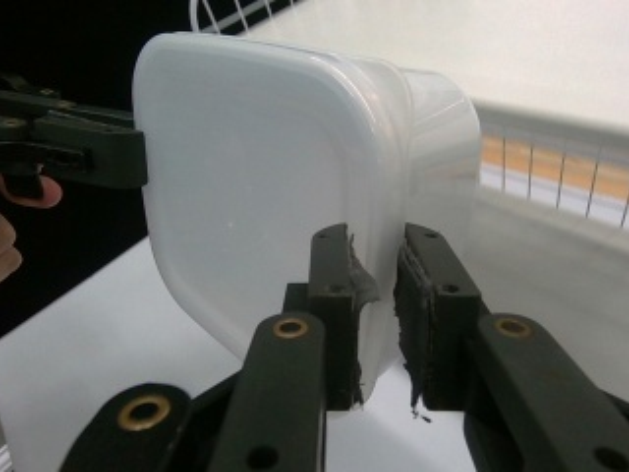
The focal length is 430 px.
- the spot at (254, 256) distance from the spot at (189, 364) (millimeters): 253
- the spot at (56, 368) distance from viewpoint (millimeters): 426
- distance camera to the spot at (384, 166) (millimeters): 95
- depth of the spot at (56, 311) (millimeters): 488
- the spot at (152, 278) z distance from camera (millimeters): 482
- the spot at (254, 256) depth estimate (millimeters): 168
